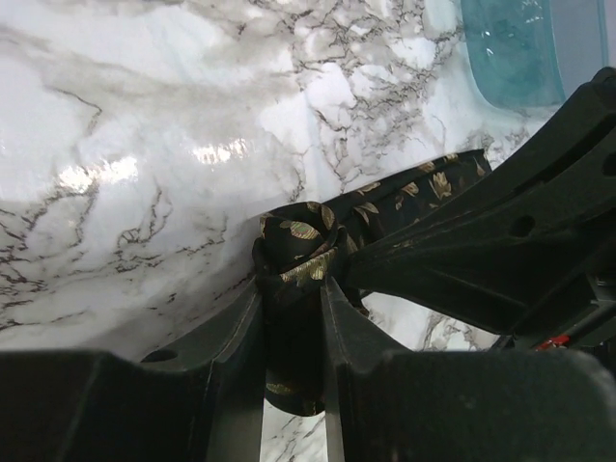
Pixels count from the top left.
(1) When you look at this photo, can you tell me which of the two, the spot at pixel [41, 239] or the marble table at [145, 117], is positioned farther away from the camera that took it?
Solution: the marble table at [145, 117]
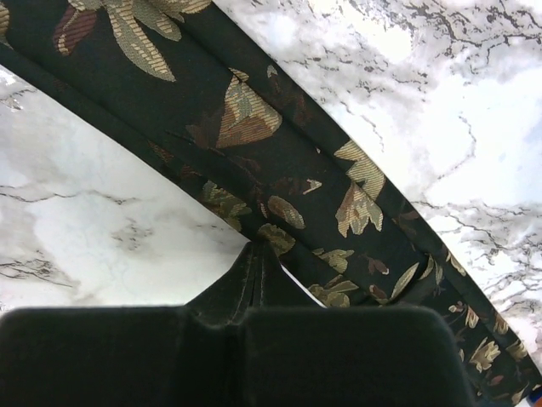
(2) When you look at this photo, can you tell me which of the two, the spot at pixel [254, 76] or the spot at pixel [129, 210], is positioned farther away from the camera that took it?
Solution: the spot at pixel [129, 210]
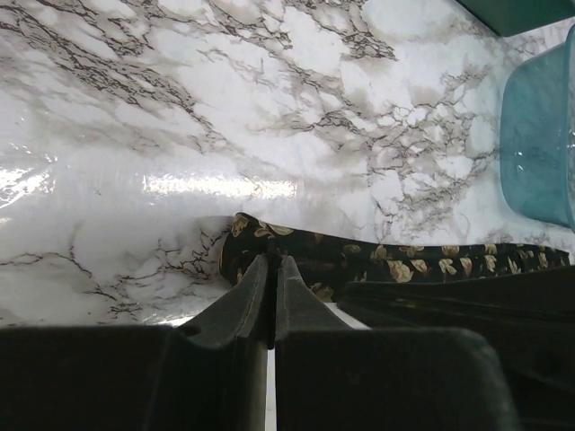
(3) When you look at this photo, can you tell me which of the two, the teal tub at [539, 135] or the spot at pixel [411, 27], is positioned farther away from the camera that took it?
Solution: the teal tub at [539, 135]
